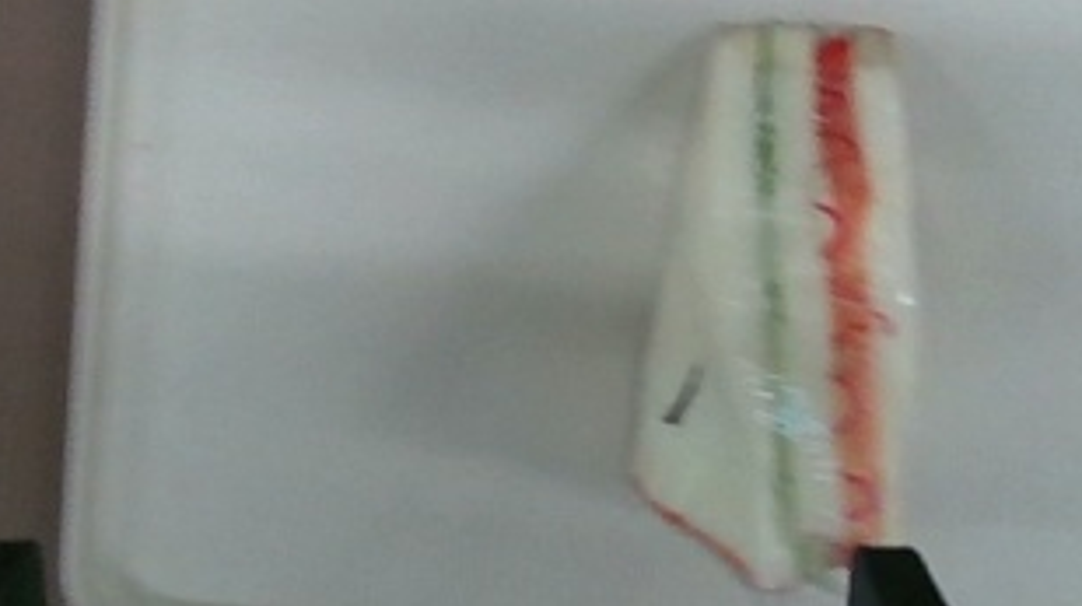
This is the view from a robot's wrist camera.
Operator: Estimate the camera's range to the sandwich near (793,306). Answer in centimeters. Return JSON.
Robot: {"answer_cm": 31.2}
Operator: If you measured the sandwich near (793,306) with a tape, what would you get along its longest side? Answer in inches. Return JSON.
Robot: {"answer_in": 5.6}
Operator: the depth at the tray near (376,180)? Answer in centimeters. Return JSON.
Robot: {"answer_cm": 38.1}
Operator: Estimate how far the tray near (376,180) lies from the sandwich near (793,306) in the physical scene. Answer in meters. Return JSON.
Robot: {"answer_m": 0.128}
